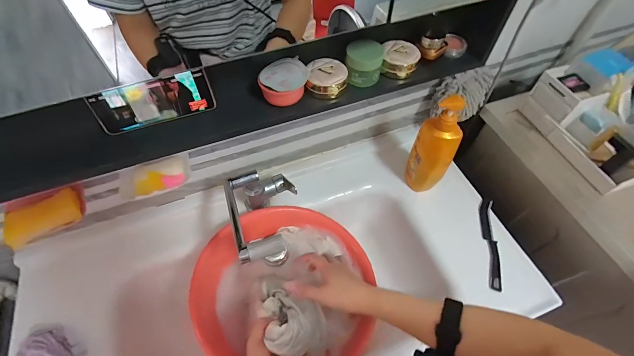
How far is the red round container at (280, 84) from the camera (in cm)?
51.0
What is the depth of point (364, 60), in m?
0.503
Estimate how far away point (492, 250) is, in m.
0.674
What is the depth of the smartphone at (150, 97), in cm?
47.2
